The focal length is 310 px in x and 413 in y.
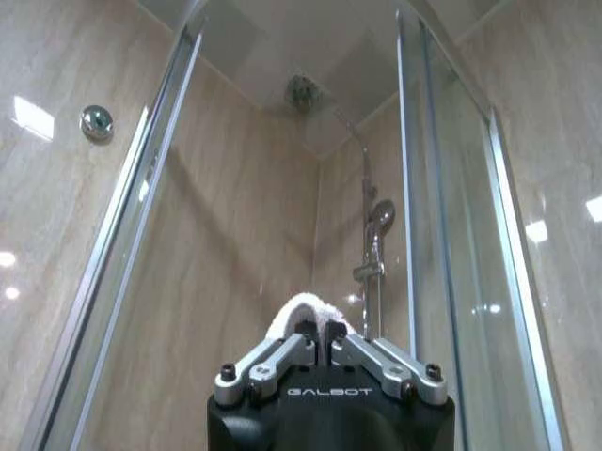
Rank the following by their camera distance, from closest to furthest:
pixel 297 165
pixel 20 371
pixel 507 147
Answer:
pixel 20 371 → pixel 507 147 → pixel 297 165

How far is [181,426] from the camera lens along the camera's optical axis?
96.7cm

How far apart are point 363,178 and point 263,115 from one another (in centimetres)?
56.5

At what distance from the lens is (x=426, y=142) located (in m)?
0.633

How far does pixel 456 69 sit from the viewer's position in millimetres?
855

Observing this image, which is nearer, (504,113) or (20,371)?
(20,371)

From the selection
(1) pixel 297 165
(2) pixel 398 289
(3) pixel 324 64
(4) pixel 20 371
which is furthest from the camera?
(1) pixel 297 165

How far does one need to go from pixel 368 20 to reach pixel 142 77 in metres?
0.886

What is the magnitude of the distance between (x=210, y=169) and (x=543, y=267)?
113.6cm

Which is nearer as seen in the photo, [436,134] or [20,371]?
[436,134]

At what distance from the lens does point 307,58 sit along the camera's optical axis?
1.302 metres

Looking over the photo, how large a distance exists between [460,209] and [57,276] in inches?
42.15

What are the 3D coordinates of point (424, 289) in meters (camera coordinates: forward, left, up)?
(0.505, -0.199, -0.073)

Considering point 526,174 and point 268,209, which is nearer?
point 526,174

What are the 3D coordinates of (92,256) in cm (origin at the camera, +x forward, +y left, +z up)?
(91.7, 63.5, -5.9)

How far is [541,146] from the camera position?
0.837m

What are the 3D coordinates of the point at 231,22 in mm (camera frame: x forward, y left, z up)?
(1233, 290, 633)

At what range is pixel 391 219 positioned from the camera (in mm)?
1182

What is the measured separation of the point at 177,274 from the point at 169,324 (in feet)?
0.432

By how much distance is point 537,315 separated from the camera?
709mm

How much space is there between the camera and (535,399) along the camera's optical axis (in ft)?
2.111

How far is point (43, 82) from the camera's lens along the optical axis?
3.171 ft

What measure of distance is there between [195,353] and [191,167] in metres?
0.536
